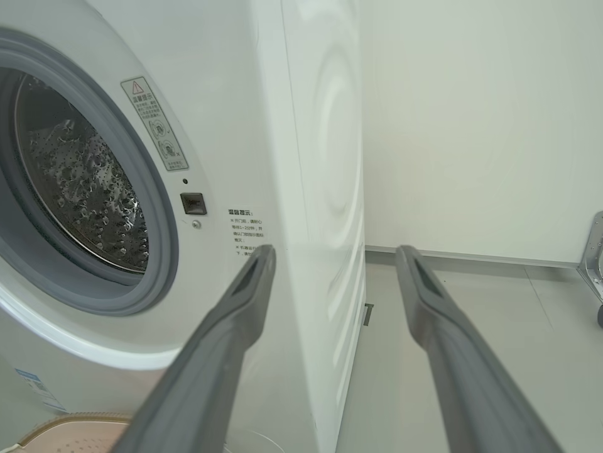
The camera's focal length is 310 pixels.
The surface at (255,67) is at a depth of 0.20m.
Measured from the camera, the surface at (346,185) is 0.48m away.
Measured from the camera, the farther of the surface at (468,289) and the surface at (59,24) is the surface at (468,289).
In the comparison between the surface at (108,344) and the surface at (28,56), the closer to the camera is the surface at (28,56).
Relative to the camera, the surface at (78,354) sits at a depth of 0.43m.
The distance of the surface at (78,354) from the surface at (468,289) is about 0.85m.
